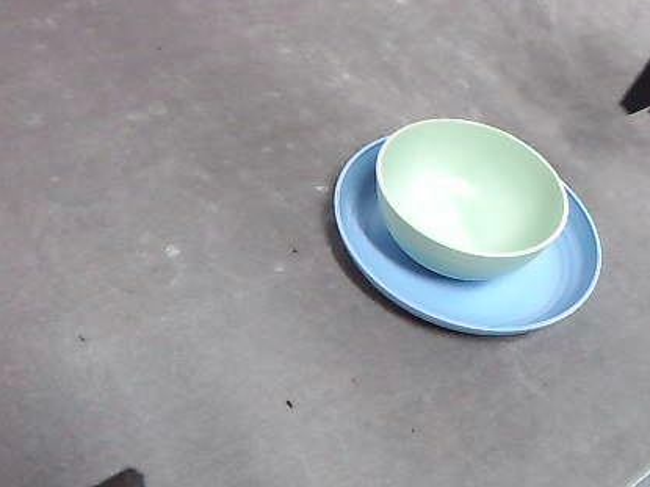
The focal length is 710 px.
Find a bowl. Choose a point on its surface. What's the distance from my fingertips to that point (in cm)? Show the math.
Where the fingertips would meet: at (417, 484), depth ≈ 12.3 cm
Bowl: at (473, 202), depth ≈ 54.6 cm
Forward = object depth − fingertip depth = 54.6 − 12.3 = 42.3 cm
Right of the fingertips ≈ 4.7 cm
Down from the fingertips ≈ -11.5 cm
Straight-line distance = √(forward² + right² + down²) = √(42.3² + 4.7² + (-11.5)²) = 44.1 cm
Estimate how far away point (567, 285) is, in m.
0.511
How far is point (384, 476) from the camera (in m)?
0.402
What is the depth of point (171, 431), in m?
0.389
